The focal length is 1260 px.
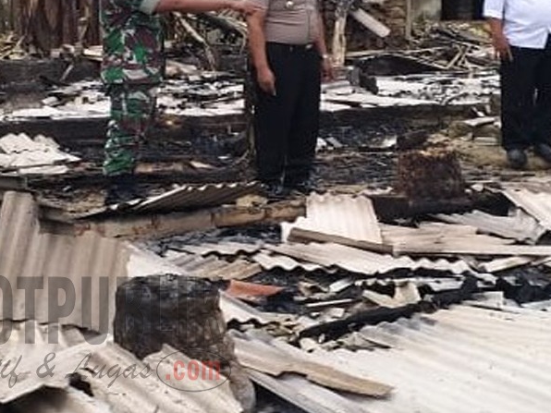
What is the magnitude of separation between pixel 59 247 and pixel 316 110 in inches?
92.2

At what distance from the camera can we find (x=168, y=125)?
992 cm

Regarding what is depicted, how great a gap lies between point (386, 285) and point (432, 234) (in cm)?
90

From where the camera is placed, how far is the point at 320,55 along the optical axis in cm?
731

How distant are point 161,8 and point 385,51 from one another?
8395 mm

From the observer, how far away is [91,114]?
34.5 ft

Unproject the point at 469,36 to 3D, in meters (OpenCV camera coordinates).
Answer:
(2.67, -2.35, 17.21)

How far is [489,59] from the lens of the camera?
15.4 meters

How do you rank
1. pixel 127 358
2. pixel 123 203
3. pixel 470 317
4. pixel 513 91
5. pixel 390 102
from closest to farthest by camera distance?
pixel 127 358 < pixel 470 317 < pixel 123 203 < pixel 513 91 < pixel 390 102

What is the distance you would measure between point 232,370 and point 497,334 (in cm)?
118

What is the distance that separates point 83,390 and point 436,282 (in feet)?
6.98

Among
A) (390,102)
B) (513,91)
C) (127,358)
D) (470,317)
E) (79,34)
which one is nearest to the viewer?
(127,358)

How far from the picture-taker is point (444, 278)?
5816 mm

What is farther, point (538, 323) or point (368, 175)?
point (368, 175)

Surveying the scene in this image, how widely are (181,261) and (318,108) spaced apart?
1681 mm

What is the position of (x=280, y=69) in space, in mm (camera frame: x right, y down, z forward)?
(30, -782, 7159)

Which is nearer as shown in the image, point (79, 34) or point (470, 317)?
point (470, 317)

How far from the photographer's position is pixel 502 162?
841 centimetres

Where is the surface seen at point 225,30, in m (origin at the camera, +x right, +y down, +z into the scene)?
(-0.56, -1.97, 14.00)

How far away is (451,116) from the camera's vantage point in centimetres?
1092

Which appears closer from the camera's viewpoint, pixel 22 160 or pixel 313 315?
pixel 313 315

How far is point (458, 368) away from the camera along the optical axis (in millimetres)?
4507

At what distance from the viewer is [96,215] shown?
6.32 metres
